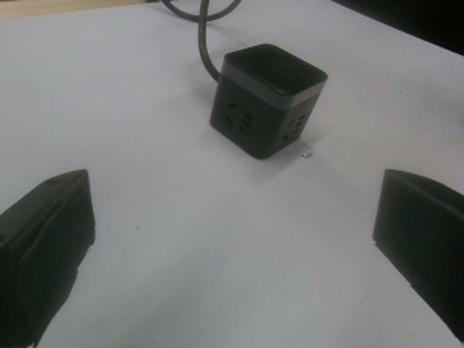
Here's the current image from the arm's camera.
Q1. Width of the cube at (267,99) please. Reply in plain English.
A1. The width of the cube at (267,99) is 2.9 inches.

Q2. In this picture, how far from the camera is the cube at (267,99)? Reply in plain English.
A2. Seen from the camera, the cube at (267,99) lies at a depth of 8.4 inches.

